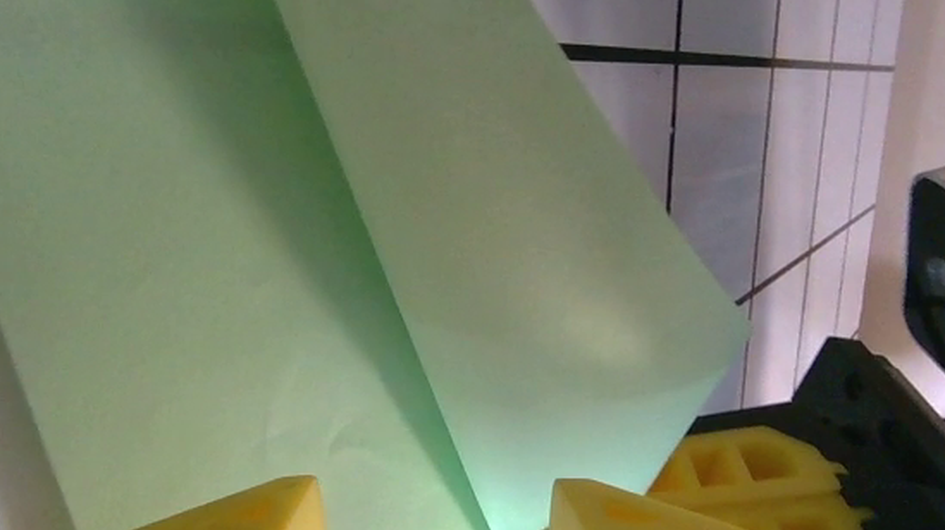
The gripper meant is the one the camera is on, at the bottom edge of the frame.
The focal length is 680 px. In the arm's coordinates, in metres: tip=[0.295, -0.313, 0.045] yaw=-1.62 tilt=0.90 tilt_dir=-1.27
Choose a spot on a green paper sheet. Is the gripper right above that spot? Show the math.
Green paper sheet: at (126, 110)
Going straight down, the gripper lands at: (279, 439)
Gap right in the picture ≈ -0.022 m
Gap up in the picture ≈ 0.054 m
Picture right, in the arm's axes = (cos(yaw), sin(yaw)) = (cos(-1.62), sin(-1.62)) = (-0.049, -0.999)
Picture up, in the arm's axes = (-sin(yaw), cos(yaw)) = (0.999, -0.049)
Move = gap right × picture right + gap up × picture up = -0.022 × (-0.049, -0.999) + 0.054 × (0.999, -0.049) = (0.055, 0.019) m
New position = tip + move = (0.295, -0.313) + (0.055, 0.019) = (0.350, -0.294) m
Distance to move = √(0.055² + 0.019²) = 0.058 m
Lined up (within 0.02 m)? 0.058 ≥ 0.02, so no
